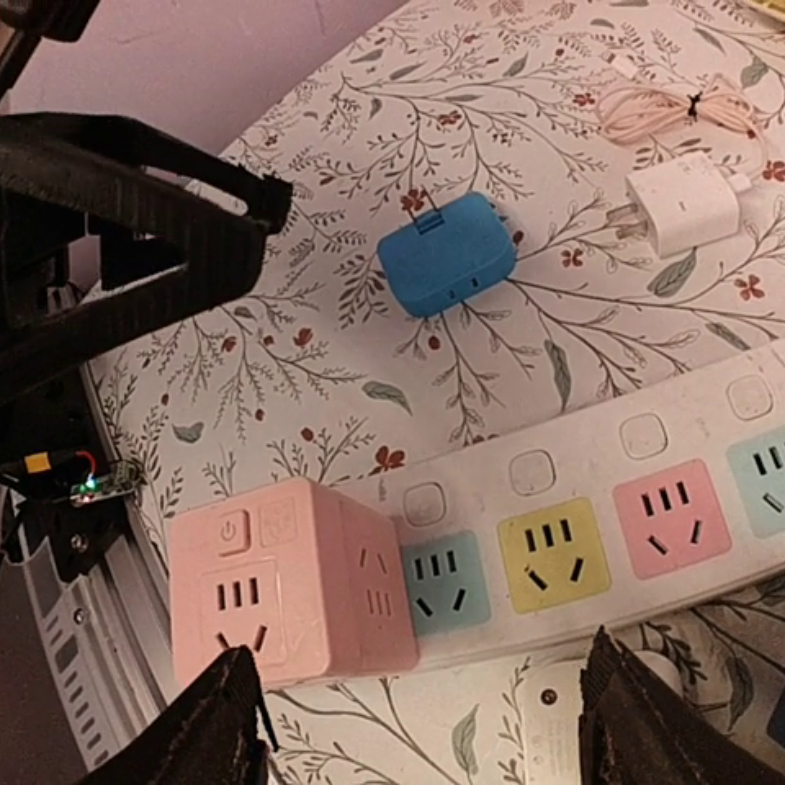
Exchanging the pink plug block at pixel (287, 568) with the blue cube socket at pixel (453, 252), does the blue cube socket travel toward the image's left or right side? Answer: left
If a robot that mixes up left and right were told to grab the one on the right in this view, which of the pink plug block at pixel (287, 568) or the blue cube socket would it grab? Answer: the pink plug block
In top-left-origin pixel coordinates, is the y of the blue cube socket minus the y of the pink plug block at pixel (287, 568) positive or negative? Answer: negative
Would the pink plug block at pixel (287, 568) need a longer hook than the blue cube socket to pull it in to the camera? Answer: no
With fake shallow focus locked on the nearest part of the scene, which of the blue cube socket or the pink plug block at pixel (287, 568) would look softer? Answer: the blue cube socket
